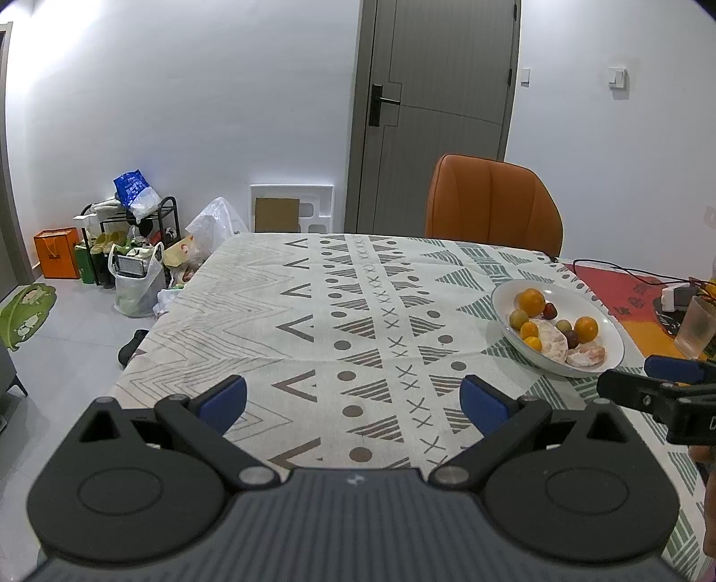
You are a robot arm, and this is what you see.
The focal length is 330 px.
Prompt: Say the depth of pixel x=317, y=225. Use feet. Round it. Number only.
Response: 6

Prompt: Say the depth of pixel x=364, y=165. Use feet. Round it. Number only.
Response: 6

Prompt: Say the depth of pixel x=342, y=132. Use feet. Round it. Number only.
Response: 5

